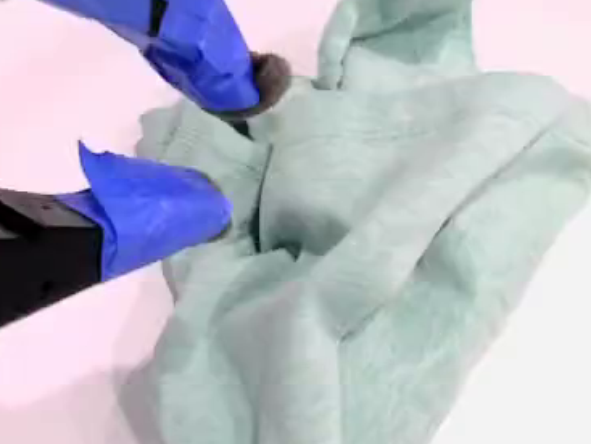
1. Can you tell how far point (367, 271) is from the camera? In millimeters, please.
144 millimeters.
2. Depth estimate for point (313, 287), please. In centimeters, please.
14.8 centimeters.
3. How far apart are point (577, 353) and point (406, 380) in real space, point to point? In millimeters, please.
64 millimeters.
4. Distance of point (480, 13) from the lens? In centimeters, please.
23.0 centimeters.
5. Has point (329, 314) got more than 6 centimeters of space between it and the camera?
Yes.
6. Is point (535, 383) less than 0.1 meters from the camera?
No.
